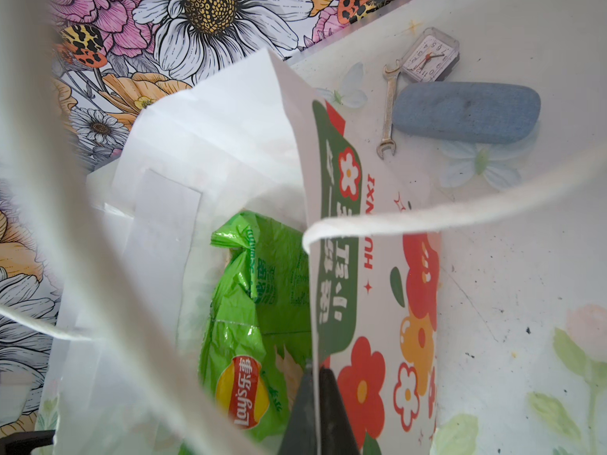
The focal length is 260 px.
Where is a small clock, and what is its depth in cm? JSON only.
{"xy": [430, 59], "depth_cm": 35.3}
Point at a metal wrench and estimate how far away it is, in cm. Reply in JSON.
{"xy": [391, 74], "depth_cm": 39.6}
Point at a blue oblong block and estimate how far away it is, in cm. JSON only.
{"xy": [466, 111], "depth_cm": 30.4}
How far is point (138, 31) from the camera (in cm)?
46.4
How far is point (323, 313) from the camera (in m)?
0.090
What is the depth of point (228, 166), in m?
0.177
